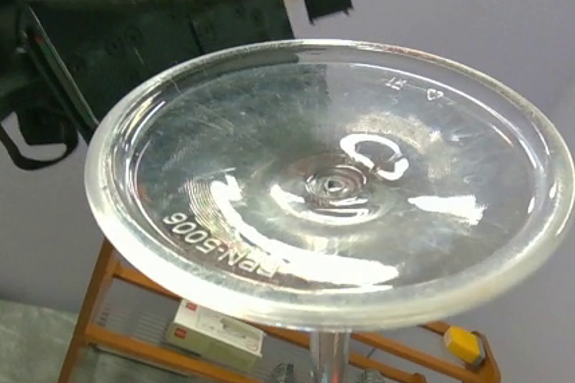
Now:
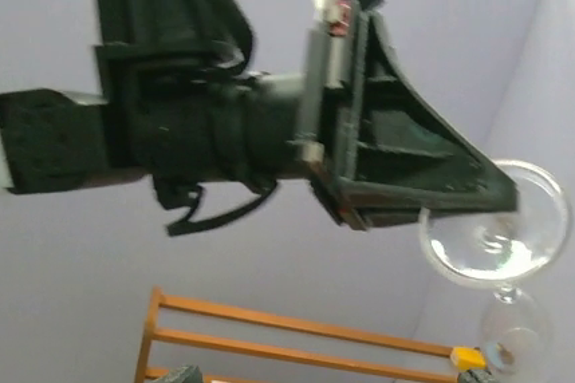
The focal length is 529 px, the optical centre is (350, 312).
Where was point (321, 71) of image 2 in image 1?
out of view
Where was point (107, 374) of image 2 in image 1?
[84, 260]
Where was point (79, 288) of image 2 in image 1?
[65, 162]
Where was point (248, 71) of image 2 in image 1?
out of view
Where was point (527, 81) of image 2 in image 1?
out of view
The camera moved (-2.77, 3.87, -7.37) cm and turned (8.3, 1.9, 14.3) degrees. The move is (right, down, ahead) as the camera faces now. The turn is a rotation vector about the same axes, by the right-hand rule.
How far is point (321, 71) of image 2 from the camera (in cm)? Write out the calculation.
Same point in image 1: out of view, so can't triangulate
Estimated depth ≈ 25.5 cm
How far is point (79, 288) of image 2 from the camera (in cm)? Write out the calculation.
Same point in image 1: (65, 162)
Lens distortion: small
With the camera's turn undone = (65, 162) rotated by (-8.3, -1.9, -14.3) degrees = (29, 315)
Parallax in x = 29 - 79 = -50 px
Pixels from centre = 29 - 350 = -321 px
Depth = (focal length · move right - pixels from centre · move ahead) / parallax = (529 · (-2.77) - (-321) · (-7.37)) / (-50) = (-1465.33 - 2365.77) / (-50) = -3831.1 / (-50) = 76.6 cm
